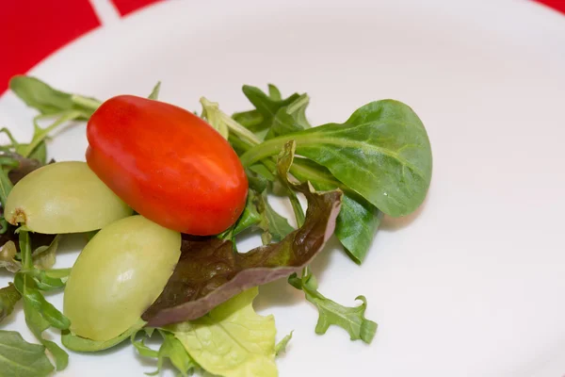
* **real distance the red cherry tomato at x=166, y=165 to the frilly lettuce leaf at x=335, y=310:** 0.045 m
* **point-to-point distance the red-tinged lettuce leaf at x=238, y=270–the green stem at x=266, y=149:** 0.033 m
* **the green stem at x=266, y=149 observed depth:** 0.221 m
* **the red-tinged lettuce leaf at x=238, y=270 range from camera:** 0.201 m
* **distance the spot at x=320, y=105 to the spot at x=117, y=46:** 0.064 m
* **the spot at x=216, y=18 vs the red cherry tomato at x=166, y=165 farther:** The spot at x=216, y=18
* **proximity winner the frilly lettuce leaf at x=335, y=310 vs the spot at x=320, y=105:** The frilly lettuce leaf at x=335, y=310
